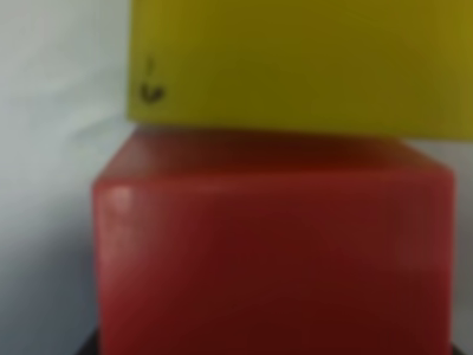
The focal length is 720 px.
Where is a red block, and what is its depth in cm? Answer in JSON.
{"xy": [274, 268], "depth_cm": 8.5}
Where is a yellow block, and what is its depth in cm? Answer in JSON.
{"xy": [318, 10], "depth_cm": 7.1}
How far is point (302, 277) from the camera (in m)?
0.09
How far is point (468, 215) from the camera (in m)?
0.11
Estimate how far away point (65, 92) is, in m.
0.11
